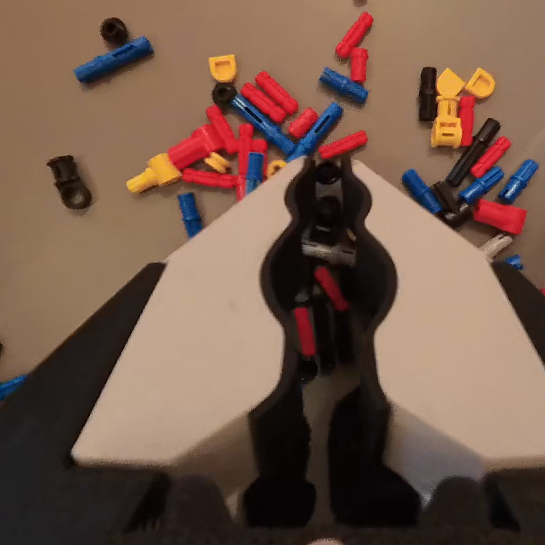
Could you check which is nearer to the camera, pixel (x=238, y=414) or pixel (x=332, y=399)? -> pixel (x=238, y=414)
So how far away from us is pixel (x=300, y=447) in this picture? Round it. Write numbers in words. -> seventeen centimetres
Please estimate how far pixel (x=354, y=380) lies from pixel (x=238, y=414). Round it. Write numbers in words. -> ten centimetres
Please determine how far apart pixel (x=501, y=130) and pixel (x=429, y=48) are. Round it. Write numbers in words. -> four centimetres
